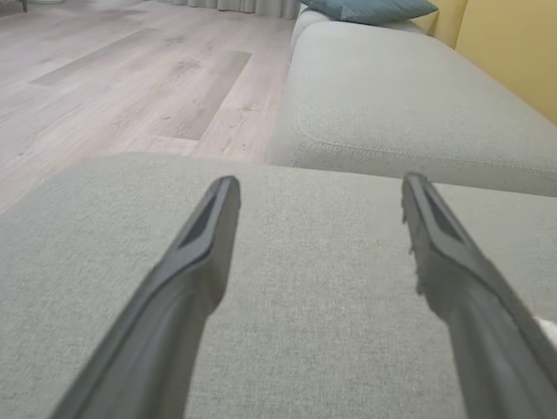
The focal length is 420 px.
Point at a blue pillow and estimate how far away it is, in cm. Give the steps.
Location: (373, 3)
Edge pixels: (302, 2), (430, 2)
Apparent size = 430 - 302 = 128 px
Actual size ≈ 54.4 cm
Depth = focal length * actual size / apparent size = 420 * 54.4 / 128 = 178.5 cm
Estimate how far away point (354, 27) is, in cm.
144.1
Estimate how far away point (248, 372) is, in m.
0.239
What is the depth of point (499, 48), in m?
1.243
